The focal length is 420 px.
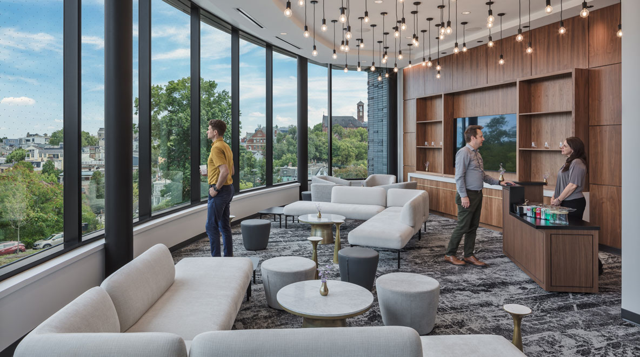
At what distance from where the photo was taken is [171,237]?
5.80 metres

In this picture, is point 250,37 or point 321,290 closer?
point 321,290

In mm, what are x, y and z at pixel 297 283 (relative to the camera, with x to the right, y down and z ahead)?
(-185, 847, 3373)

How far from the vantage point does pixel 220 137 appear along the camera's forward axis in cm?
496

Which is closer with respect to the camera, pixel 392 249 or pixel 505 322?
pixel 505 322

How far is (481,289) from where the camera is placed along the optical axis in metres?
4.34

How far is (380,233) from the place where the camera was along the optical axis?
523cm

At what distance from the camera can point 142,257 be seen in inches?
120

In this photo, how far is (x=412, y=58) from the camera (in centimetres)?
999

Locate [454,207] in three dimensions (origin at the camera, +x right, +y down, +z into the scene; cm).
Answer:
(283, 60, 879)

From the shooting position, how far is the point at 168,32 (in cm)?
597

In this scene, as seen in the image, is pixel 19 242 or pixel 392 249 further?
pixel 392 249

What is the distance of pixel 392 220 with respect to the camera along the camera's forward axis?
6031mm

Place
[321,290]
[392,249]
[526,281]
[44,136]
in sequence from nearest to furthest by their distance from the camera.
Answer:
[321,290] < [44,136] < [526,281] < [392,249]

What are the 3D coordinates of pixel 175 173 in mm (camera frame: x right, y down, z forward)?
(-2141, -80, 6234)

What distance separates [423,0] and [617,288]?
15.3ft

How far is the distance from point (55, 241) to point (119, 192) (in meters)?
0.70

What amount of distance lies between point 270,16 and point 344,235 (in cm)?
381

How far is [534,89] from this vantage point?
732cm

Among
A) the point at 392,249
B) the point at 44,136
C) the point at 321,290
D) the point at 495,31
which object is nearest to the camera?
the point at 321,290

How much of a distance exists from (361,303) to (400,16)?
5777 millimetres

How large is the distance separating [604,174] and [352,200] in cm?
393

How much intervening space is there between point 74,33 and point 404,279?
12.2ft
